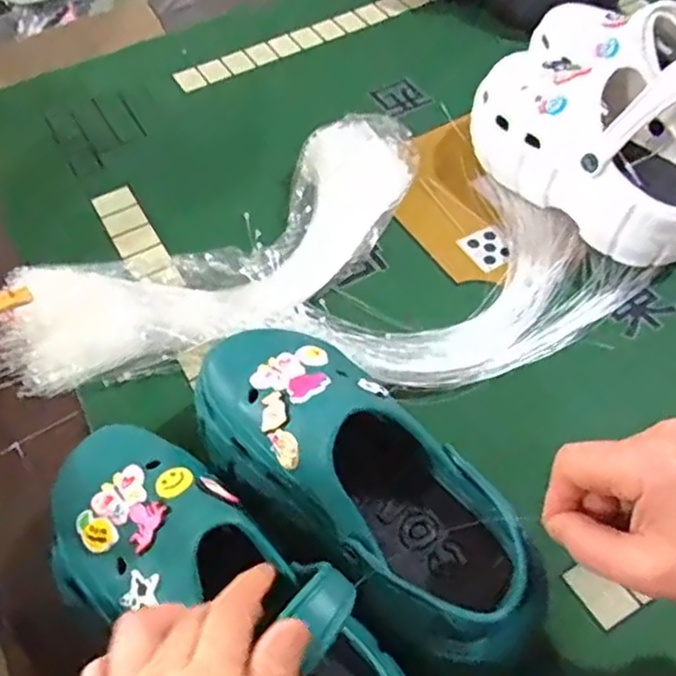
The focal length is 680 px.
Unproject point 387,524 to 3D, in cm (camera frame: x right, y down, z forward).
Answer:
(3.0, 11.3, 41.2)

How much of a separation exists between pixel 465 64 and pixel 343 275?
1.176 feet

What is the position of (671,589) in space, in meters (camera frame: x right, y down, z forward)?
(0.145, 0.110, 0.301)

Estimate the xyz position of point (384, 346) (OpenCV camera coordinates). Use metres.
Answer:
(0.036, 0.006, 0.522)

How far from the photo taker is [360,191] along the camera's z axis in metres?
0.618

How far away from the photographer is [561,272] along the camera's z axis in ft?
1.916

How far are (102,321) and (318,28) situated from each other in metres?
0.489

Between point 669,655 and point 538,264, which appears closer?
point 669,655

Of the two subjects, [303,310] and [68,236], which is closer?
[303,310]

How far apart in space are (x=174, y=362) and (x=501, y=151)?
355 millimetres

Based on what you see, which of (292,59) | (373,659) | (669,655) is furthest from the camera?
(292,59)

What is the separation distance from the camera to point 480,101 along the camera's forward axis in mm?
644

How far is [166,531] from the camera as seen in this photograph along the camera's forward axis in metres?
0.366

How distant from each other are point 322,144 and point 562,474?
0.406 metres

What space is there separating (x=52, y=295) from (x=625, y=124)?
0.479m

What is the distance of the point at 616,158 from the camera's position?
54.5cm

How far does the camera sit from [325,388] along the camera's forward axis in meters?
0.414

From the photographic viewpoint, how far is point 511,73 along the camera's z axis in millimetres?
637

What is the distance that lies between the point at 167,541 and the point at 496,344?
310mm

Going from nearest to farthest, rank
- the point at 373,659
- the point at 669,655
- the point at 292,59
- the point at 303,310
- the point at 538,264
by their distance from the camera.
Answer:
1. the point at 373,659
2. the point at 669,655
3. the point at 303,310
4. the point at 538,264
5. the point at 292,59

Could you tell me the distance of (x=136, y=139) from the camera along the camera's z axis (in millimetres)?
730

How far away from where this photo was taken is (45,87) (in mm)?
745

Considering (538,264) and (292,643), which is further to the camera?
(538,264)
